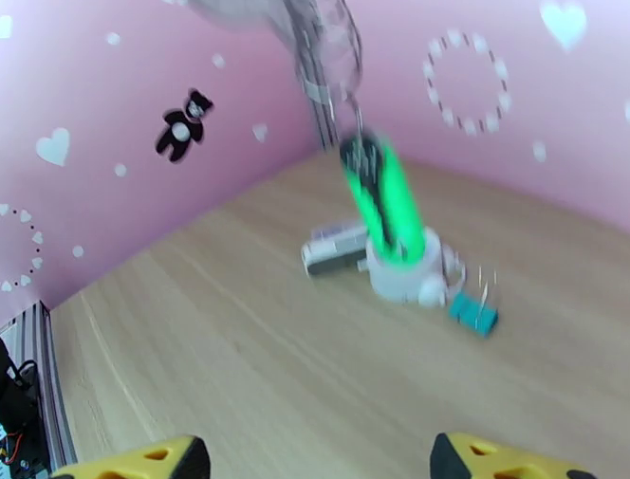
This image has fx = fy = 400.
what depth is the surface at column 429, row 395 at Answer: approx. 31.9 centimetres
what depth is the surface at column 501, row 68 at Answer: approx. 50.0 centimetres
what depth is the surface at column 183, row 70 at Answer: approx. 69.1 centimetres
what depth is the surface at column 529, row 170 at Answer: approx. 54.3 centimetres
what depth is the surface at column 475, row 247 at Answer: approx. 47.6 centimetres
